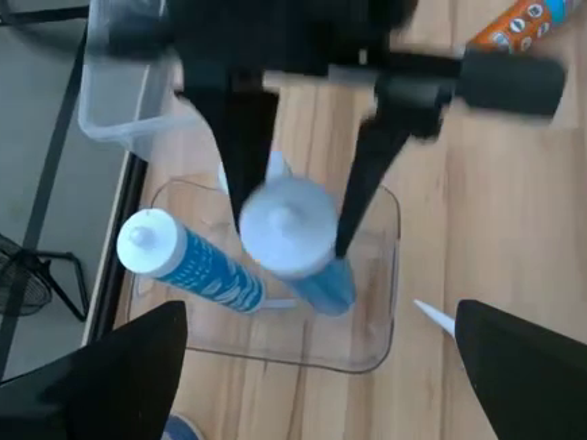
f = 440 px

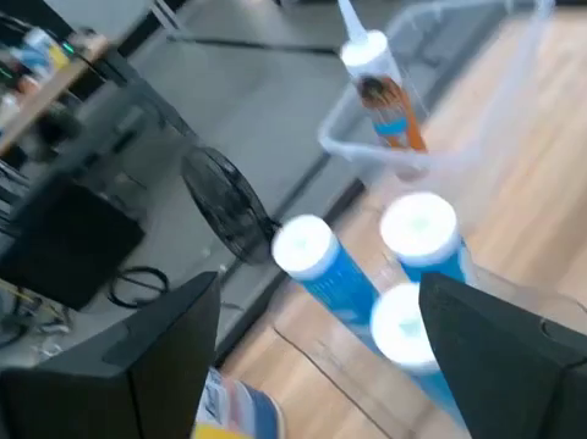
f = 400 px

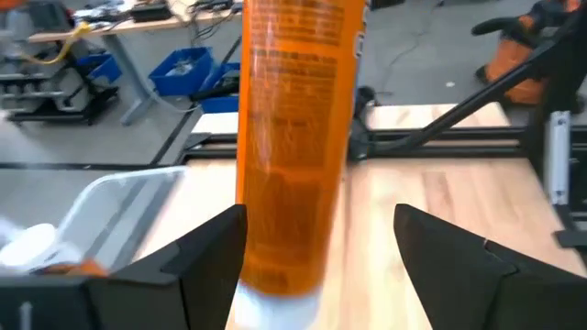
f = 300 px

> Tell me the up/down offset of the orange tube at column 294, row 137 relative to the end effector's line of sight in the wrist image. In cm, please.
2.7 cm up
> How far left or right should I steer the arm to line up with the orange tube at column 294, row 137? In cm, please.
1.1 cm left
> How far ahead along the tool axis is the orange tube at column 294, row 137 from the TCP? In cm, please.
1.3 cm
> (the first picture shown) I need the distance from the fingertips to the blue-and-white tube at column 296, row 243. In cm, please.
9.6 cm
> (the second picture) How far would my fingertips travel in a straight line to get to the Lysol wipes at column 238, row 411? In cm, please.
32.6 cm
